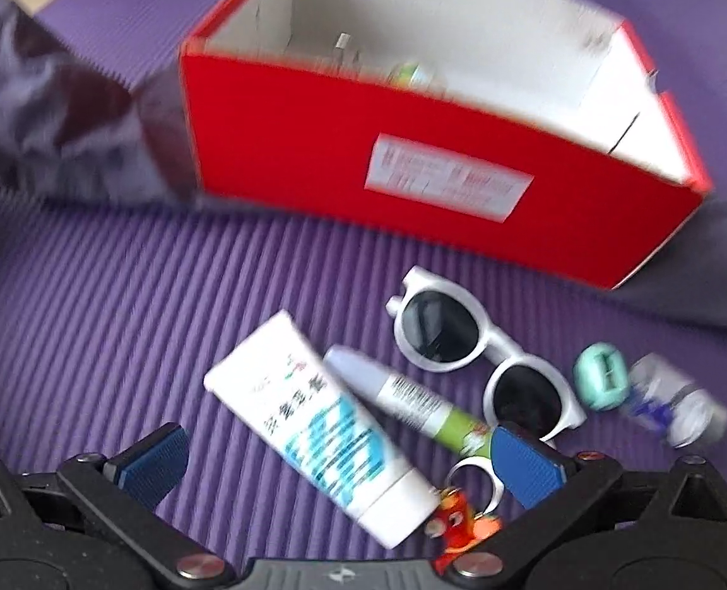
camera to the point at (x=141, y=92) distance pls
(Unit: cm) 32.2 cm
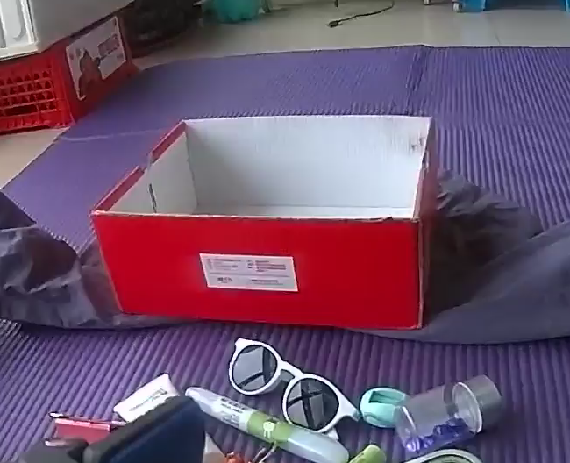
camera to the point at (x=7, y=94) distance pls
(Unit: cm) 120.1 cm
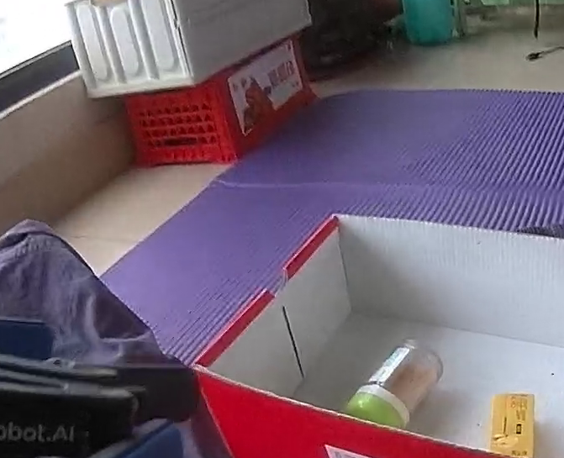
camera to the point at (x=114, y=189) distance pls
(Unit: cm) 113.7 cm
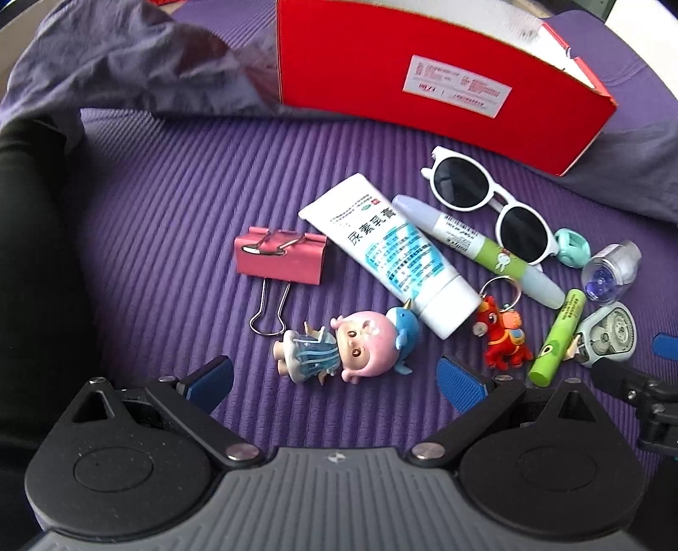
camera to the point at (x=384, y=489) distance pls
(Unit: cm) 5.0 cm
